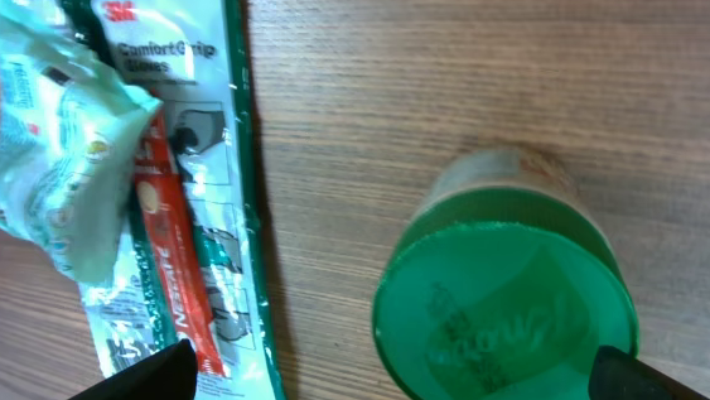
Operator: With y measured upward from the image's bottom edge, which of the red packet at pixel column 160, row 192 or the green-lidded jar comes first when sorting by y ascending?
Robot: the green-lidded jar
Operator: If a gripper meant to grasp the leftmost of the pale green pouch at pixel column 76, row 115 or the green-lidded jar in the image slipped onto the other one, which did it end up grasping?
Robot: the green-lidded jar
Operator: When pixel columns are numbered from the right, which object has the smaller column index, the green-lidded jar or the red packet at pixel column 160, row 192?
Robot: the green-lidded jar
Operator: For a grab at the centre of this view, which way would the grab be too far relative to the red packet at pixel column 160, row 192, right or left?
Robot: right
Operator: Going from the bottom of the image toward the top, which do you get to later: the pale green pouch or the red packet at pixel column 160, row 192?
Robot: the pale green pouch
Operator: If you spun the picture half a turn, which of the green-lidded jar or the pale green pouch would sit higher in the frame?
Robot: the green-lidded jar
